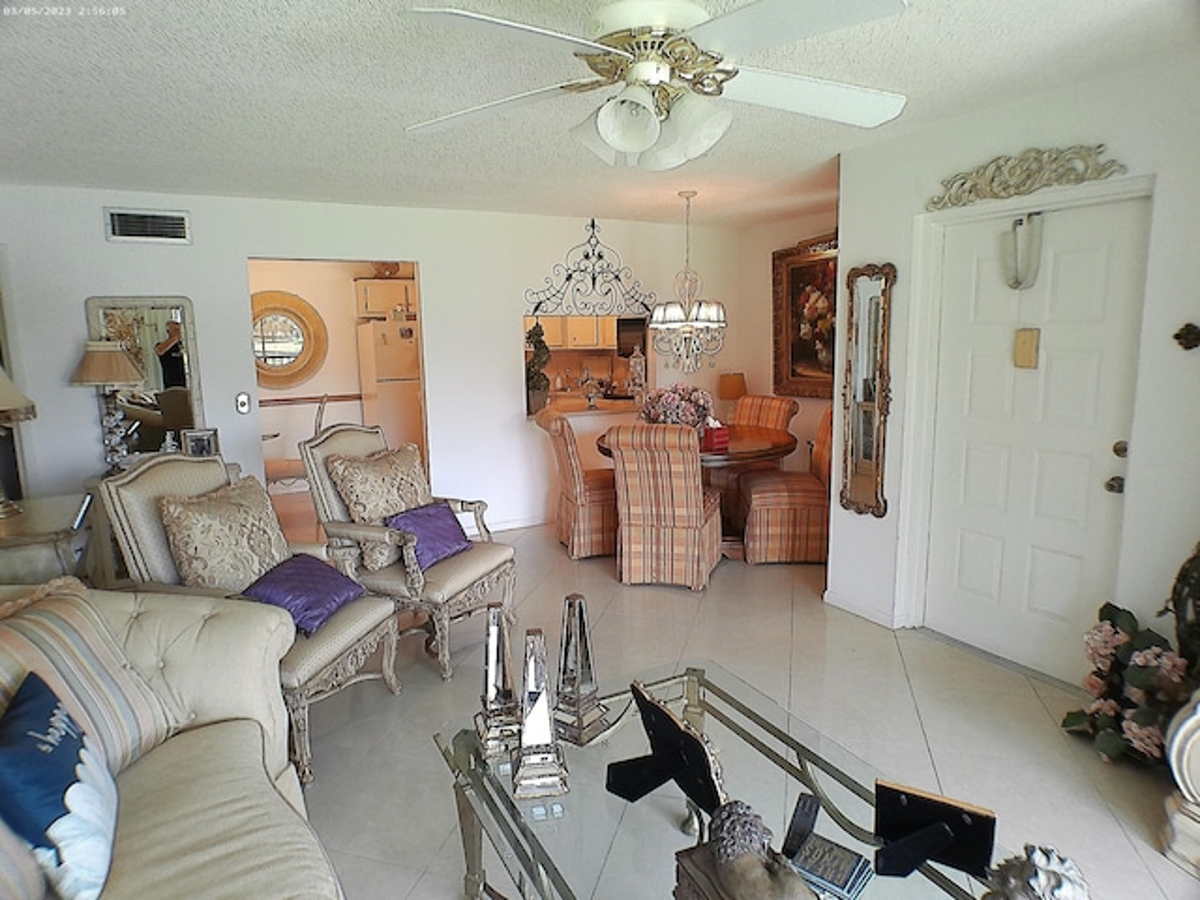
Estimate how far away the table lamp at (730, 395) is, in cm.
623.4
